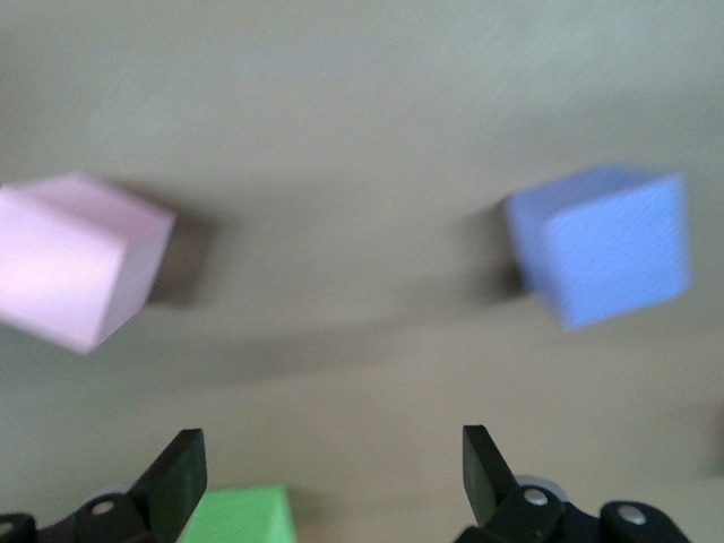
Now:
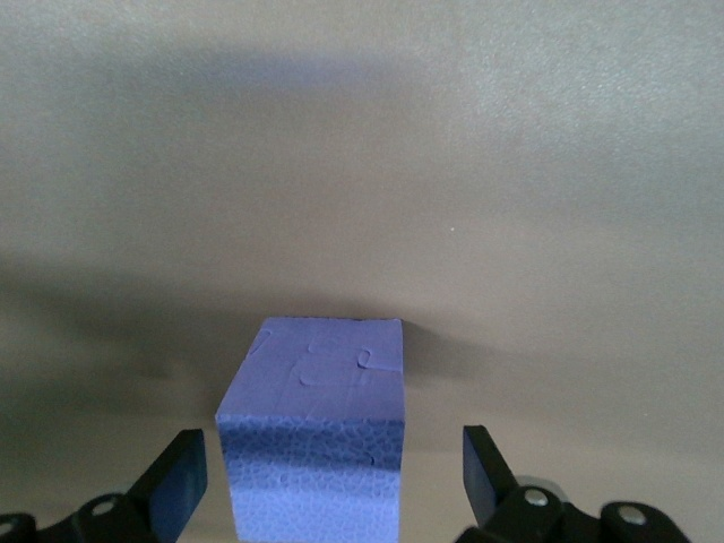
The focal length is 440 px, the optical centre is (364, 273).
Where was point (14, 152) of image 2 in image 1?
[318, 134]
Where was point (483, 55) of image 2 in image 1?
out of view
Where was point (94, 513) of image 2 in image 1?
on the gripper
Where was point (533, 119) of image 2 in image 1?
out of view
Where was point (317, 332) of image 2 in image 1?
[551, 191]
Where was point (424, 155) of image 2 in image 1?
[595, 40]
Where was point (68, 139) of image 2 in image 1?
[353, 112]
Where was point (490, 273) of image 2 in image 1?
[659, 111]
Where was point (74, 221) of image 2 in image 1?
[360, 171]
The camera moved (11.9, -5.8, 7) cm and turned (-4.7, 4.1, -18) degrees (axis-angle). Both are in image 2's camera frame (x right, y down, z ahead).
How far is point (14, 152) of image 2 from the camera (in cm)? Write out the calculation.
In image 1: (318, 134)
Lens distortion: small
Without the rotation = (318, 134) rotated by (4.7, -4.1, 18) degrees = (337, 80)
Shift in x = 337 - 14 = 323 px
Pixels from centre = 337 - 364 = -27 px
Depth = (focal length × move right - pixels from centre × move ahead) / shift = (440 × 11.9 - (-27) × 7) / 323 = (5236 - (-189)) / 323 = 5425 / 323 = 16.8 cm
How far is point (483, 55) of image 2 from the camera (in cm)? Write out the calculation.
In image 1: out of view, so can't triangulate
Depth ≈ 14.6 cm
